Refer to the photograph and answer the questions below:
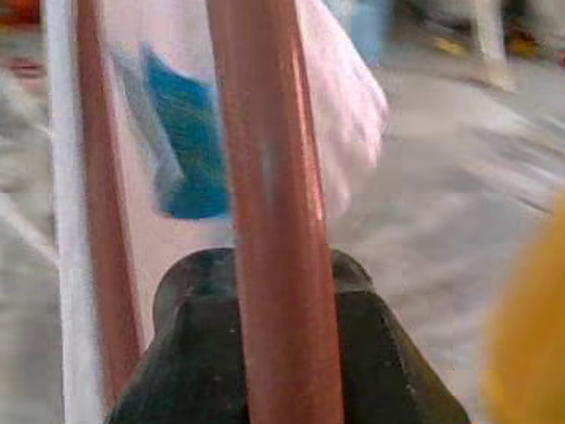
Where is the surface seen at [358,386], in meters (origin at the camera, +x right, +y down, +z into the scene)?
(0.007, 0.017, 0.062)

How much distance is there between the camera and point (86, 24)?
0.142 metres

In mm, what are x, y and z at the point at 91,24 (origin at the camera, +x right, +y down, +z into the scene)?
(-42, -40, 142)

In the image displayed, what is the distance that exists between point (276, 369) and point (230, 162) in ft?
0.066

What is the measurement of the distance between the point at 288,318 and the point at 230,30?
0.028 m

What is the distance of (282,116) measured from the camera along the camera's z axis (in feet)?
0.203

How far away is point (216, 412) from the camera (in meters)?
0.059

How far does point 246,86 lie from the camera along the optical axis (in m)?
0.062

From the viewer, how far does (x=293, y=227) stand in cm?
5.9

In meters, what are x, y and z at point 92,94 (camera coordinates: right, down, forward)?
(-0.042, -0.025, 0.141)

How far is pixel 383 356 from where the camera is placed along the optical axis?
0.066m

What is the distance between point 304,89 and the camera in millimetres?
65

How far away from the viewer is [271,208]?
0.195 feet

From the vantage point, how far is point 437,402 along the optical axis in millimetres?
62
